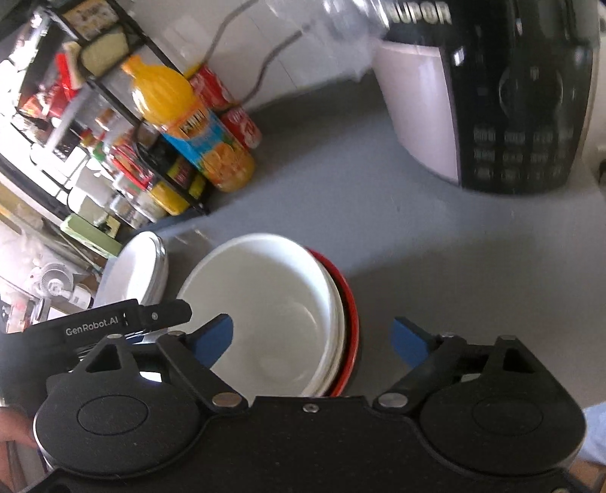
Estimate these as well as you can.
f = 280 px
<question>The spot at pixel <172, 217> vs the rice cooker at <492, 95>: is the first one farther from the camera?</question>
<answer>yes</answer>
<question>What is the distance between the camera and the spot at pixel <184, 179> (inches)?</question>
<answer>~17.4 in</answer>
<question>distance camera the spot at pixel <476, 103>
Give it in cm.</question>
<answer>~16.0 cm</answer>
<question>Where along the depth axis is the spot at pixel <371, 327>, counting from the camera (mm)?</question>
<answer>~264 mm</answer>
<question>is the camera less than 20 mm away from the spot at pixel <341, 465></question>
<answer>no</answer>
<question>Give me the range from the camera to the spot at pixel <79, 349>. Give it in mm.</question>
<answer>~127 mm</answer>
